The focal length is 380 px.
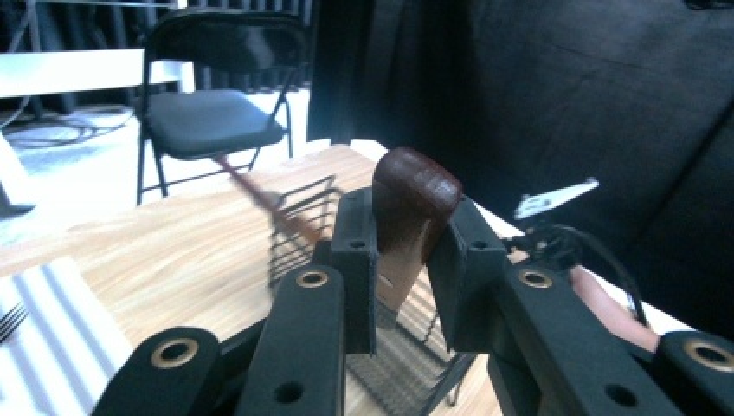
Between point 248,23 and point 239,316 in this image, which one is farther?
point 248,23

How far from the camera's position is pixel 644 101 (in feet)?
3.42

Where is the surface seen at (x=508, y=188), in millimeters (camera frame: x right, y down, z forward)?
(529, -76, 1410)

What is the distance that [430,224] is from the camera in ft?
0.28

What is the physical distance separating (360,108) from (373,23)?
36.1 centimetres

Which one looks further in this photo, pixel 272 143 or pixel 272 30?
pixel 272 143

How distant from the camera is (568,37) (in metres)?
1.12

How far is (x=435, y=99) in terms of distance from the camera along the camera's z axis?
150.2 centimetres

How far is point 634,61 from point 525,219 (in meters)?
0.89

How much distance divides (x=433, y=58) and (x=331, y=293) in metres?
1.52

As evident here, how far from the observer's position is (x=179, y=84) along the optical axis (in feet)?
6.65

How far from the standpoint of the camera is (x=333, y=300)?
6.6 centimetres

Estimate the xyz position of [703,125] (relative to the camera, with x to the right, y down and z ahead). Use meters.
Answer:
(0.874, -0.215, 0.969)

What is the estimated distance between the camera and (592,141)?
1.16m

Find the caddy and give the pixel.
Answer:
(302,222)

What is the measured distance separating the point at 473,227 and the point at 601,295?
432 mm

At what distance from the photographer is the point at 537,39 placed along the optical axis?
117.6 centimetres

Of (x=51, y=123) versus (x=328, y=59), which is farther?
(x=51, y=123)
